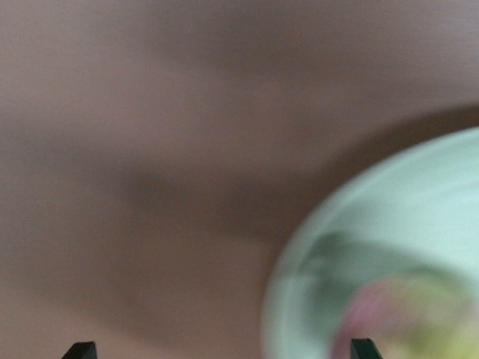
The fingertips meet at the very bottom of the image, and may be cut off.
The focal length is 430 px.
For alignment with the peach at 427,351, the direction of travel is right.
